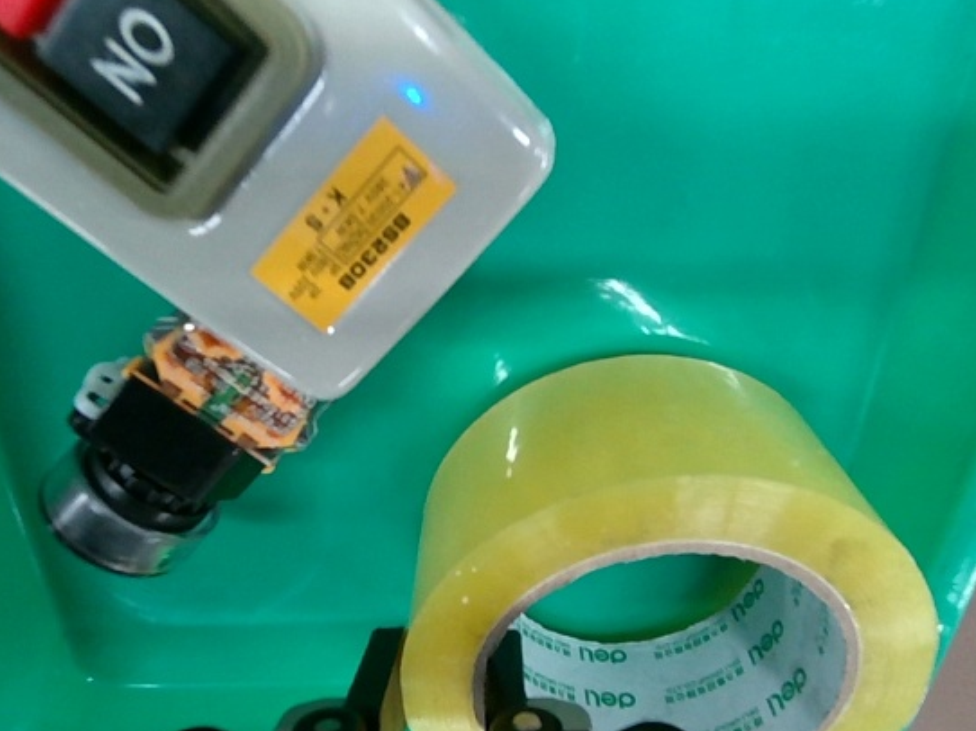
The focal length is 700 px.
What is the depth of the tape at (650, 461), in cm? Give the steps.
Actual span ≈ 9.6 cm
Edge pixels: (418, 572), (922, 581)
Span in the image = √((922 - 418)² + (581 - 572)²) = 504 px
Depth = focal length · actual span / span in the image = 700 · 9.6 / 504 = 13.3 cm
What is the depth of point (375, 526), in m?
0.18
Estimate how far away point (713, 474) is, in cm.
11.9
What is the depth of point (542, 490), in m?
0.13
